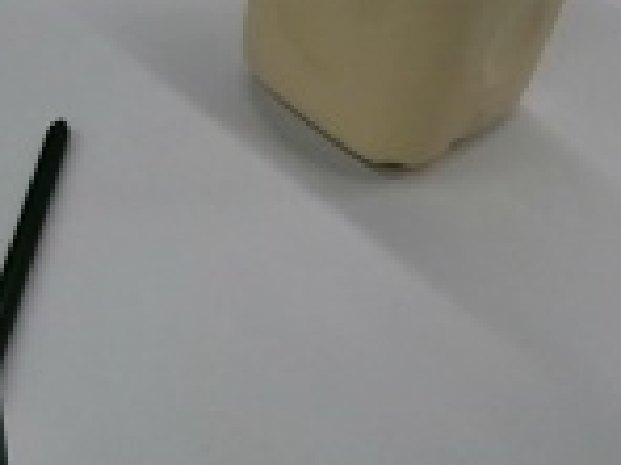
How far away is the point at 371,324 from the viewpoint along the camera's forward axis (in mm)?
256

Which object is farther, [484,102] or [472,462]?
[484,102]

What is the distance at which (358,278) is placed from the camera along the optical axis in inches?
10.53

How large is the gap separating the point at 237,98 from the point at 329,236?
6.7cm

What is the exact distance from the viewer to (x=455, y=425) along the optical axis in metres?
0.237

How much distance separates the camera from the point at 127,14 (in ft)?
1.113

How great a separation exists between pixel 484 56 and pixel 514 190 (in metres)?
0.051

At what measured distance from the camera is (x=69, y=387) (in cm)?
22.8

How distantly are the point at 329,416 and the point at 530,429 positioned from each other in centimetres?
5.4

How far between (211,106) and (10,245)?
89 millimetres

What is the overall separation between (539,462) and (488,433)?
1.5 cm

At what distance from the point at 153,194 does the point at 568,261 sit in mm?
130

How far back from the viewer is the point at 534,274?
0.279m

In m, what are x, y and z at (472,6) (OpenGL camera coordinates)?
(0.044, 0.061, -0.251)

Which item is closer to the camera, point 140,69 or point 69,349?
point 69,349

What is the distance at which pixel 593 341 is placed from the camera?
0.264 m

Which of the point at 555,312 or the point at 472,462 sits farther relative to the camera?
the point at 555,312

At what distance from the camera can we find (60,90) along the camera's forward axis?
12.01 inches

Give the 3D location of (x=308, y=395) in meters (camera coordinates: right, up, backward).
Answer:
(0.000, -0.043, -0.237)

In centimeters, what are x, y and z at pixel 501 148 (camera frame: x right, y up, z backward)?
(6.6, 2.9, -31.7)

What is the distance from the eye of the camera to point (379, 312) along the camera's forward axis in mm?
259

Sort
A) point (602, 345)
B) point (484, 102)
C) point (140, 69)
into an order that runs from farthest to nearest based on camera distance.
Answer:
point (140, 69)
point (484, 102)
point (602, 345)

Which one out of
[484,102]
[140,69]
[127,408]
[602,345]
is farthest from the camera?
[140,69]
